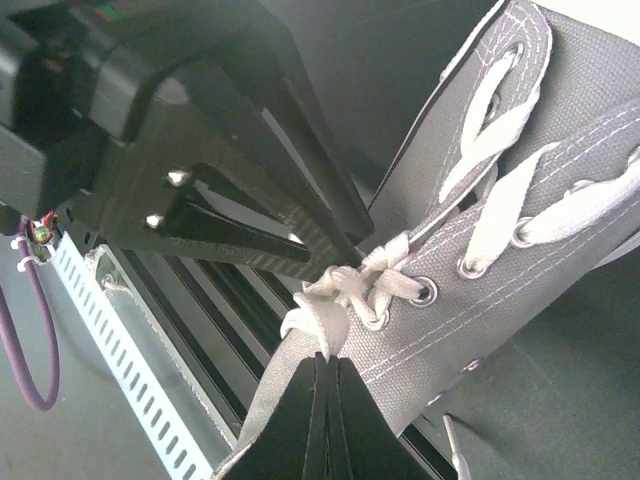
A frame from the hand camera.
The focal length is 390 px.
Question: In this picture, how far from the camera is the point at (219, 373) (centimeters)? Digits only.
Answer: 24.2

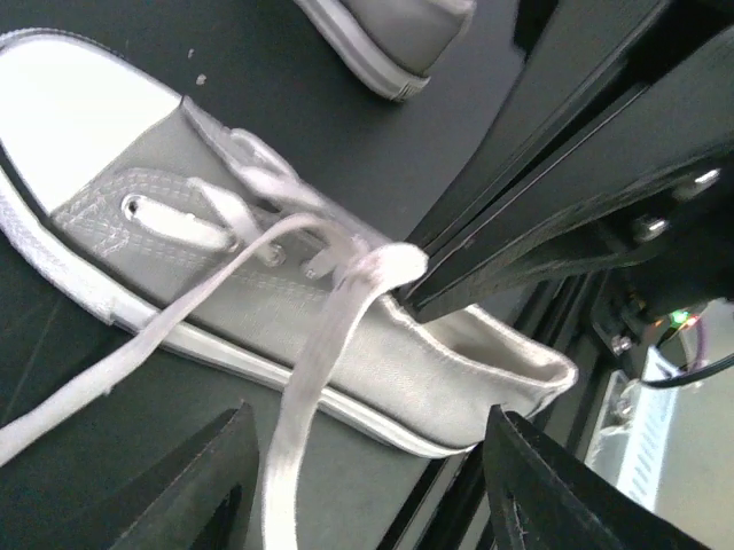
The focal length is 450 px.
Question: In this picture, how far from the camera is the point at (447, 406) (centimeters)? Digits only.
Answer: 19.5

